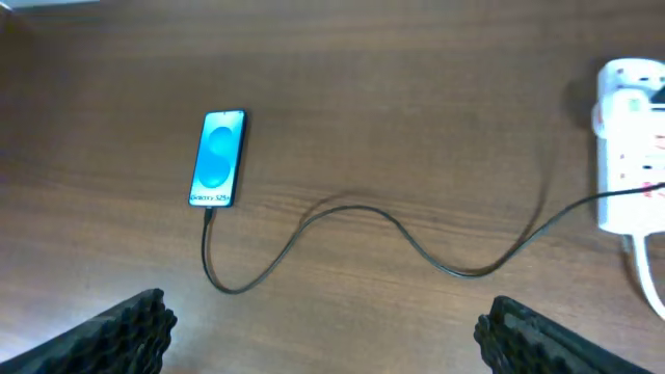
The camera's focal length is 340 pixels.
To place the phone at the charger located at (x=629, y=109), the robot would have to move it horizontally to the right in the image.
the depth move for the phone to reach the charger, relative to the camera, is closer
